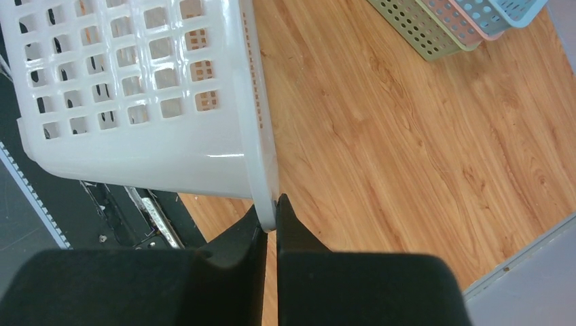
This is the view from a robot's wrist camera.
What depth would a depth sensor at the camera report for the spot at pixel (389, 164)? Round it. 47 cm
Judging from the image, how far is the spot at pixel (153, 232) from the spot at pixel (390, 121)? Round it. 39 cm
Am I right that the spot at pixel (530, 260) is closer to the camera than the spot at pixel (144, 55), or not? no
Out of the spot at pixel (459, 243) and the spot at pixel (153, 232), which is closer in? the spot at pixel (153, 232)
In terms of distance to the camera, which is greater: the spot at pixel (390, 121) or the spot at pixel (147, 111)? the spot at pixel (390, 121)
